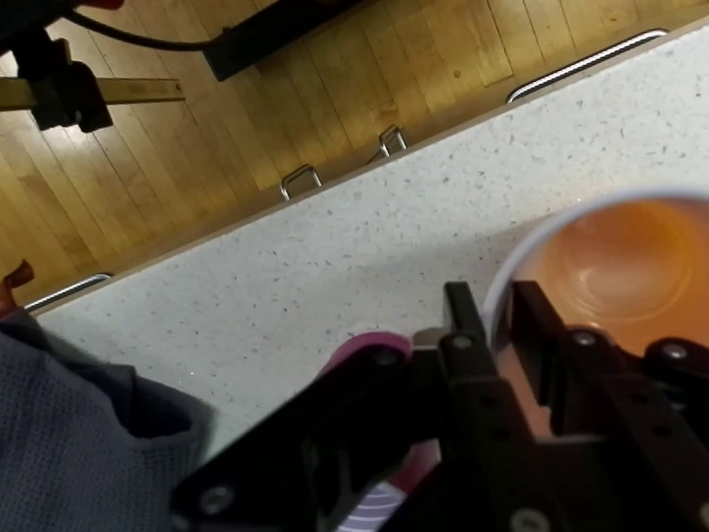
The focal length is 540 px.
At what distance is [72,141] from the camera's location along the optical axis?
4.239ft

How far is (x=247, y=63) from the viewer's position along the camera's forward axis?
1050mm

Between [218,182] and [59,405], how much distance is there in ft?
3.18

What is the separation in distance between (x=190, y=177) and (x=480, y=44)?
0.69 m

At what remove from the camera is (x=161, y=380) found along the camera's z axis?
0.32 metres

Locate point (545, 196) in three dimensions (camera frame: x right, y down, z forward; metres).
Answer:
(0.086, -0.032, 0.239)

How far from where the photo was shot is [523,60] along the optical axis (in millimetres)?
998

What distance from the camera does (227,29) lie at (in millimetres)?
1053

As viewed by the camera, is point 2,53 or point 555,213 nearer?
point 555,213

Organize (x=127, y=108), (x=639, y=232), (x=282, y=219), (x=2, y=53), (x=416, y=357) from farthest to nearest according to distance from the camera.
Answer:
(x=127, y=108) > (x=2, y=53) > (x=282, y=219) > (x=639, y=232) > (x=416, y=357)

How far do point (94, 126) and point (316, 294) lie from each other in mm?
210

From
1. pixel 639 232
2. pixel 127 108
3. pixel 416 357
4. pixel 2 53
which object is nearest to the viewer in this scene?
pixel 416 357

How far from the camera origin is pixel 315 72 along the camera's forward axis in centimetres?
109.2

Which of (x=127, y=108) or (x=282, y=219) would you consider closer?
(x=282, y=219)

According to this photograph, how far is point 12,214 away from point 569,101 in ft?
4.90

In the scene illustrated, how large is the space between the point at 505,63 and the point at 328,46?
0.34 meters

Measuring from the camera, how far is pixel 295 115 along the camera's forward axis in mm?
1133

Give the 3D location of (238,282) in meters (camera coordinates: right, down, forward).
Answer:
(-0.060, 0.009, 0.288)

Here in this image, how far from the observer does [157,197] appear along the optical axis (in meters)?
1.29

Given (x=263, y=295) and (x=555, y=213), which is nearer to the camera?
(x=555, y=213)

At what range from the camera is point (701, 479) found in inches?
2.83

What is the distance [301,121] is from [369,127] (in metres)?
0.14

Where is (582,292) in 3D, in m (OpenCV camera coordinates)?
(0.100, 0.012, 0.231)
